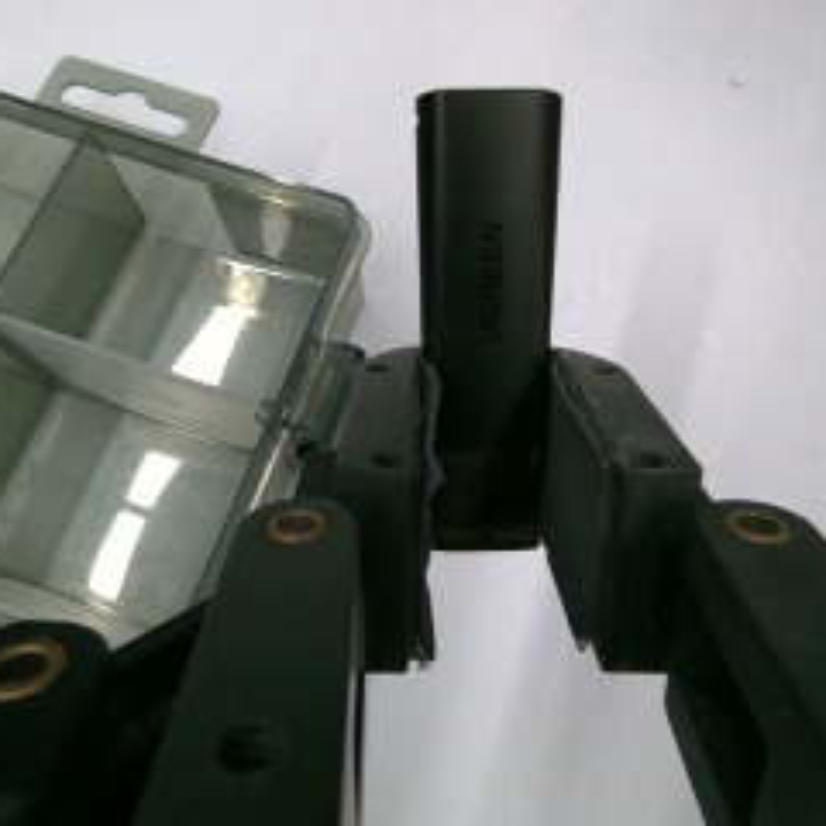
More than 0.03 m wide: is that true of the black oblong adapter? Yes or no?
Answer: No
What's the physical length of the black oblong adapter in meters? Roughly is fine.
Answer: 0.06
